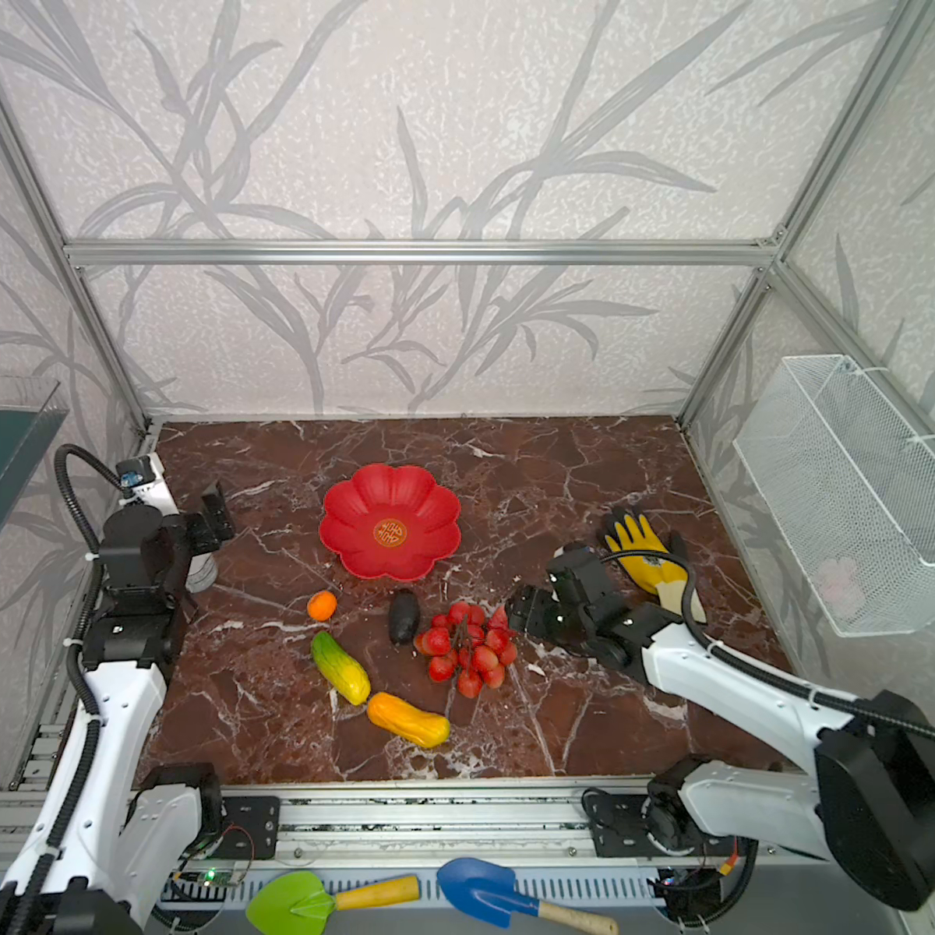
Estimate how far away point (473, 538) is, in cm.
105.5
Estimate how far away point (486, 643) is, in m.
0.863
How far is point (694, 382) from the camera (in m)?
1.208
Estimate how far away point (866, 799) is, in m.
0.414
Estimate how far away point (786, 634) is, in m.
0.981
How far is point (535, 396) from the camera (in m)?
1.248
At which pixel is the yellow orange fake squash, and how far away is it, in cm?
(428, 728), 80.0 cm
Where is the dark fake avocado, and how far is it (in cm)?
(404, 606), 92.6 cm
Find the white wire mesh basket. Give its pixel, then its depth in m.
(886, 526), 0.642 m
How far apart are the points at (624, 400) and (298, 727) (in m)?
0.939
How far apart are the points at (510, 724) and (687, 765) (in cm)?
24.3
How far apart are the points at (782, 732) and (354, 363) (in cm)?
91.5
